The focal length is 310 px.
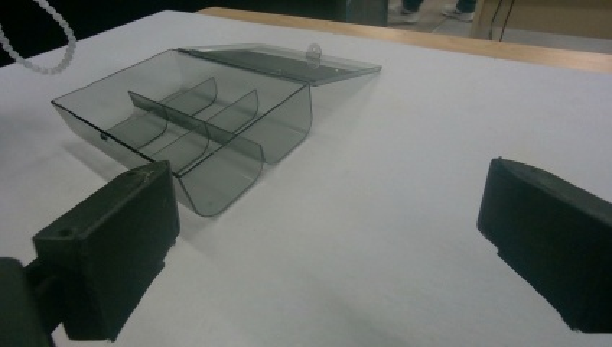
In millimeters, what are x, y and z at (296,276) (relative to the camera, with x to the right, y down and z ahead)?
(-5, 55, 168)

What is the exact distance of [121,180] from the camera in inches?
2.91

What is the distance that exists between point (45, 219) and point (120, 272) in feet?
0.711

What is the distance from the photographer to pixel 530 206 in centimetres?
6.9

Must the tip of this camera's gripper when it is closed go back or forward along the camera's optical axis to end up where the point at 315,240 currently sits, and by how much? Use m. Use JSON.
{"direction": "forward", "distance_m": 0.072}

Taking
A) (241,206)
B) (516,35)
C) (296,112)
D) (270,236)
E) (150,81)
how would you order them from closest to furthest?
(270,236) < (241,206) < (296,112) < (150,81) < (516,35)

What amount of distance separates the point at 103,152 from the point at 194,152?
0.294 ft

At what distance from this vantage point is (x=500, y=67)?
0.315m

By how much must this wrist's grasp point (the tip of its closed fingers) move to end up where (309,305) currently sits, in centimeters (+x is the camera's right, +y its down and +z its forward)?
(-0.7, 5.9, 4.3)

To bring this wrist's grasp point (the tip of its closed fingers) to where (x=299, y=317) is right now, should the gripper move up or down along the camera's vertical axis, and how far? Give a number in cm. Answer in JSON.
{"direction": "down", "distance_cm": 6.3}

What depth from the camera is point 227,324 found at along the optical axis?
0.501 ft

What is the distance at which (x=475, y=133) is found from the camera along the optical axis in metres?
0.242

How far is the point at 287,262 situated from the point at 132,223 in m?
0.119

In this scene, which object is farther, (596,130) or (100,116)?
(100,116)

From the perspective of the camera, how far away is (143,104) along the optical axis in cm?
29.8

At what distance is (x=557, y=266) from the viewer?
6.4 cm

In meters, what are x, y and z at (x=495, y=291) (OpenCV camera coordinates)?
(0.092, 0.057, 0.150)

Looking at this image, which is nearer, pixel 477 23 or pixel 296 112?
pixel 296 112

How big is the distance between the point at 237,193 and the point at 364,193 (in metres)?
0.086

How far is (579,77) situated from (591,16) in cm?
119.8

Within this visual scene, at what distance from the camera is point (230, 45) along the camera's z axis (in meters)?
0.444

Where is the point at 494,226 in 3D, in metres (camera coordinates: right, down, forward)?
(0.048, 0.014, 0.080)

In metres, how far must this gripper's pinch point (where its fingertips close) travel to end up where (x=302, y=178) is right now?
0.113

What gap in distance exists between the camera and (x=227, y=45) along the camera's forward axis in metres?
0.445

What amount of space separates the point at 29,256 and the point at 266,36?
378 mm

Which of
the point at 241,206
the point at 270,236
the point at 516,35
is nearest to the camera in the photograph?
the point at 270,236

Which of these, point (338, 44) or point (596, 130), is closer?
point (596, 130)
